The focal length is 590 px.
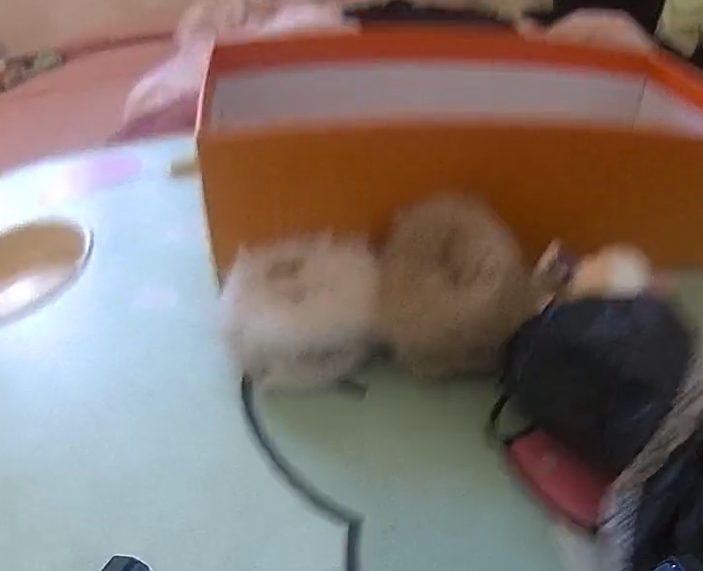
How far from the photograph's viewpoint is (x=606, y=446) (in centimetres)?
12.8

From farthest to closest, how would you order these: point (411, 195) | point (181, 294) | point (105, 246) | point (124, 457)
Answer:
point (105, 246), point (181, 294), point (411, 195), point (124, 457)

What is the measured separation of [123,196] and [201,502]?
0.185 m

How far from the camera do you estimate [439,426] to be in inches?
6.40

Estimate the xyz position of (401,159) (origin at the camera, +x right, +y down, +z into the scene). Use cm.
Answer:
(1.4, -3.8, 17.5)

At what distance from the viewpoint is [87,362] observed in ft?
0.609

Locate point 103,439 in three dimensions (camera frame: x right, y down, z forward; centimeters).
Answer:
(-7.4, 4.3, 15.9)

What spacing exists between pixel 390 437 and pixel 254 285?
0.059 meters

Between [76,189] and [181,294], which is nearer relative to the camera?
[181,294]

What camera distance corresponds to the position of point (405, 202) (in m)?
0.185

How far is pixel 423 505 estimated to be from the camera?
0.466ft

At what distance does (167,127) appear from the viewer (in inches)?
15.40

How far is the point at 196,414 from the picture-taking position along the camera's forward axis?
167mm

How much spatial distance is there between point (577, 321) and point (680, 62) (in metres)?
1.105

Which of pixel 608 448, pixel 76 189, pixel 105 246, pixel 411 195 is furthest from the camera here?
pixel 76 189

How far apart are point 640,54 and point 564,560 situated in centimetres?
28.0

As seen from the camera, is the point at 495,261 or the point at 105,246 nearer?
the point at 495,261

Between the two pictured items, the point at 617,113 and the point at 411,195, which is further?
the point at 617,113

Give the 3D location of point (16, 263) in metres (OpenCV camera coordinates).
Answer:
(-0.155, -0.016, 0.245)

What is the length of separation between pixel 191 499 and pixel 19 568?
53 millimetres

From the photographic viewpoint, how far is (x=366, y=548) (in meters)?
0.132

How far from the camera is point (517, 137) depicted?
17.5cm

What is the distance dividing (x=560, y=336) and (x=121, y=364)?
136 mm
